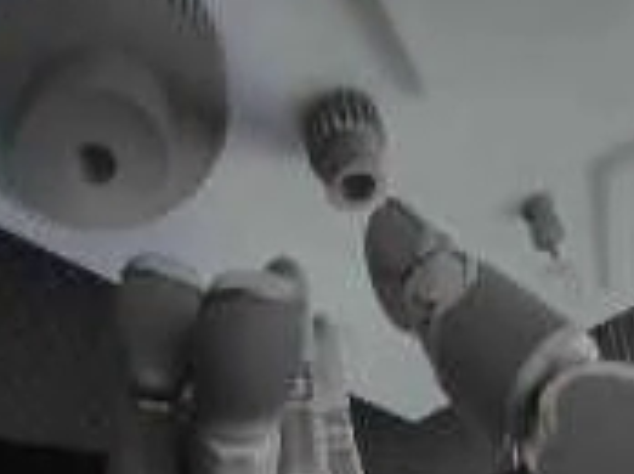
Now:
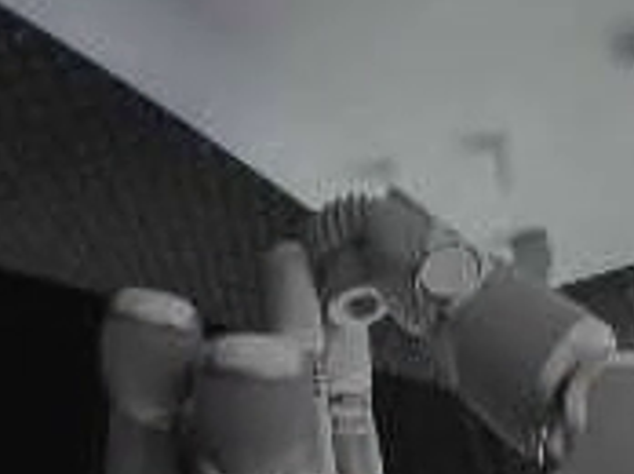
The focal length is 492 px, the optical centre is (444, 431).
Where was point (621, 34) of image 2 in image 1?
[506, 205]
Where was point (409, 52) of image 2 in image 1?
[356, 254]
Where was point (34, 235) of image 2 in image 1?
[61, 418]
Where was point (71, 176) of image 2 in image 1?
[97, 372]
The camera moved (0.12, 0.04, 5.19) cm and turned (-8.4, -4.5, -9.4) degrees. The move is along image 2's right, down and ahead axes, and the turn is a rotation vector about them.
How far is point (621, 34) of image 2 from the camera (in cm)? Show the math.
In image 1: (506, 205)
Lens distortion: too large to triangulate
Estimated depth ≈ 11.9 cm
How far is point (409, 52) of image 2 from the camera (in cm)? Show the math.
In image 1: (356, 254)
Lens distortion: too large to triangulate
Estimated depth ≈ 12.0 cm
